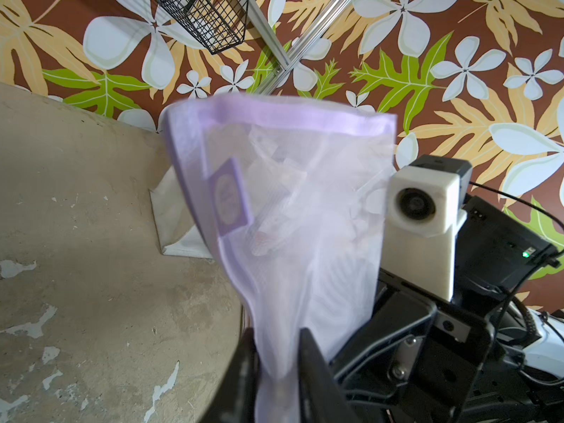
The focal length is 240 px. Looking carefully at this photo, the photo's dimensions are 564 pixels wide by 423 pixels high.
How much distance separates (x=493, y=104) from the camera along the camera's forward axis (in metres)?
0.570

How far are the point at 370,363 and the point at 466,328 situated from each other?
0.193 feet

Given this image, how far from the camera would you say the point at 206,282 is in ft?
1.498

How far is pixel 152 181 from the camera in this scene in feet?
1.679

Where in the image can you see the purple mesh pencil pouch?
[291,219]

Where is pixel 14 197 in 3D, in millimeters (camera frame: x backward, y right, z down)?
(-291, -339, -17)

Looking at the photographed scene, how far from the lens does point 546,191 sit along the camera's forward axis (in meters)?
0.536

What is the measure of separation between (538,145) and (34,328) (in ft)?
2.998

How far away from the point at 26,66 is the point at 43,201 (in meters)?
0.258

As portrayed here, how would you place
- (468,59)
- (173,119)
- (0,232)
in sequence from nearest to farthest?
(173,119) < (0,232) < (468,59)

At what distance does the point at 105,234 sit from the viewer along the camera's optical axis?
0.355 metres

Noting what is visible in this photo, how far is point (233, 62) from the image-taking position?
650 millimetres

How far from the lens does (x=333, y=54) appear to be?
72.2 cm

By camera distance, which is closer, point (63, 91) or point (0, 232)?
point (0, 232)

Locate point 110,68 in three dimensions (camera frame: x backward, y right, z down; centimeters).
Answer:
(-47.4, -35.3, -27.4)

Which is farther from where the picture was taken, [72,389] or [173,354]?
[173,354]

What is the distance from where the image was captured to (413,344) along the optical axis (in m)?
0.139

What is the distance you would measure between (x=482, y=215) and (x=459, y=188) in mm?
93
